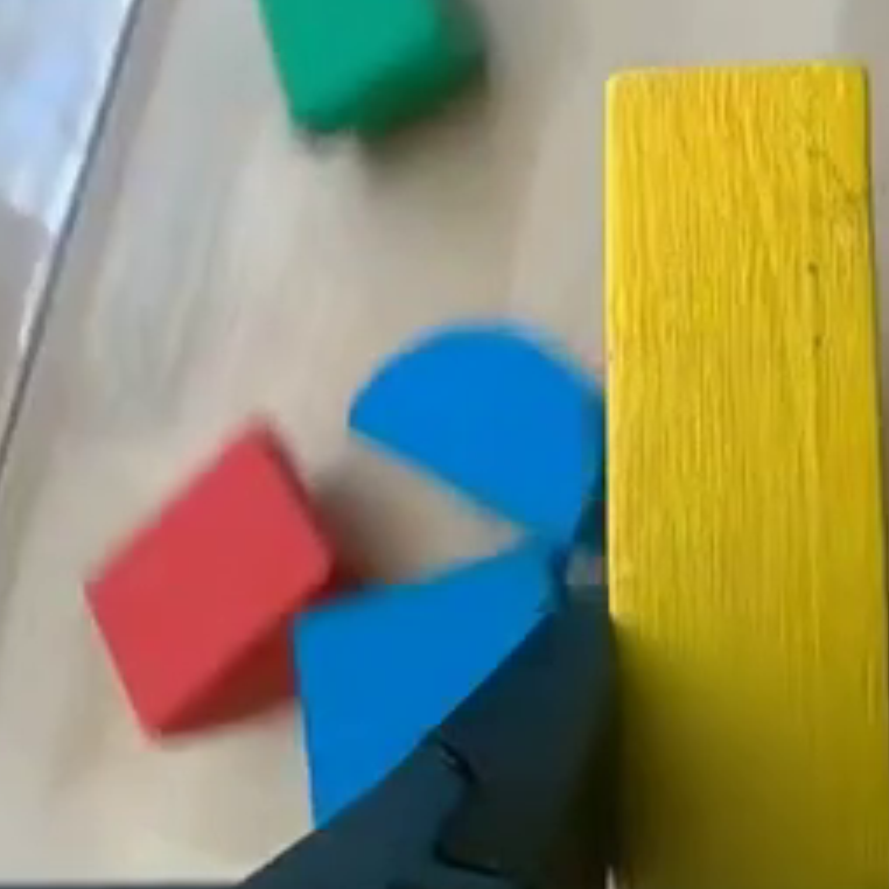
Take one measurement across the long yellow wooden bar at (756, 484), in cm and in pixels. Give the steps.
Real size ≈ 2.3 cm
Endpoints: (606, 490), (879, 480)
Apparent size = √((879 − 606)² + (490 − 480)²) = 273 px
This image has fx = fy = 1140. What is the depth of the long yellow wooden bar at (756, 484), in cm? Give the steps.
Depth = focal length × real size ÷ apparent size = 1140 × 2.3 ÷ 273 = 9.6 cm
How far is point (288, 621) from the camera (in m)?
0.15
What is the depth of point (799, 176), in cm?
10.0
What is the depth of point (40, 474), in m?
0.21
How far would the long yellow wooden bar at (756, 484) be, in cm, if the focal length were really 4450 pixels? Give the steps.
Depth = focal length × real size ÷ apparent size = 4450 × 2.3 ÷ 273 = 37.5 cm
